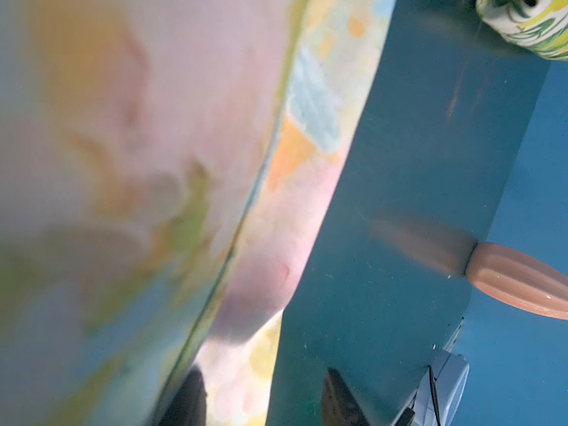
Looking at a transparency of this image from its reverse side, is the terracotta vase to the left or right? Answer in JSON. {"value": "left"}
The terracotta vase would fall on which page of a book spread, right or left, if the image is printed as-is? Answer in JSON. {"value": "right"}
